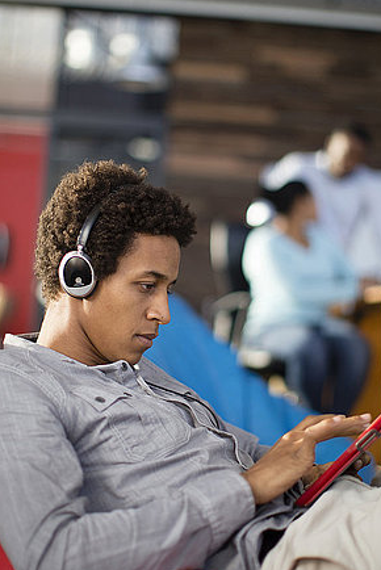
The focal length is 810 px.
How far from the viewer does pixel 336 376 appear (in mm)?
3882

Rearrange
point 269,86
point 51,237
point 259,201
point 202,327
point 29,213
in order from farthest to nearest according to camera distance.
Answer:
1. point 29,213
2. point 269,86
3. point 259,201
4. point 202,327
5. point 51,237

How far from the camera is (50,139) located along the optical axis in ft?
23.0

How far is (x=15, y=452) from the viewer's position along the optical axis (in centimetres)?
102

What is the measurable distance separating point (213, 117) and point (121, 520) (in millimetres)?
5725

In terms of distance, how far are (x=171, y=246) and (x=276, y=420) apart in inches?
48.5

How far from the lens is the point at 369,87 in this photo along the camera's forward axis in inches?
260

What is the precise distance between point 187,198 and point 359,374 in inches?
112

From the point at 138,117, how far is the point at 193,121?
562 mm

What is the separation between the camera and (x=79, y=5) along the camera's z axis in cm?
649

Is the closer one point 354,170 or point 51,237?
point 51,237

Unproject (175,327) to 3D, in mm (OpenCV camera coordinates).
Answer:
(-44, 126, 2398)

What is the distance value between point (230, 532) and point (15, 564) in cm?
29

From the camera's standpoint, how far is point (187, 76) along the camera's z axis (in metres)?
6.56

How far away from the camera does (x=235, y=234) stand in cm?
393

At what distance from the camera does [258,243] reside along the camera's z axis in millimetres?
3750

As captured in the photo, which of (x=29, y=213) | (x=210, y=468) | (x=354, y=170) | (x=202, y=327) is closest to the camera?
(x=210, y=468)

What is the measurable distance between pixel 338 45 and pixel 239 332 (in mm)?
3635

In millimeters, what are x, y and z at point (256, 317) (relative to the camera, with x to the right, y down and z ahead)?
(308, 149, 3762)

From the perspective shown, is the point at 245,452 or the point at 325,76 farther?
the point at 325,76

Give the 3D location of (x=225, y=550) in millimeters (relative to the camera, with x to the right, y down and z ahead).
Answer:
(50, 379, 1156)

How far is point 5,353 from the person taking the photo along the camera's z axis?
123 centimetres

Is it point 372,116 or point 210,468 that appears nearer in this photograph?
point 210,468
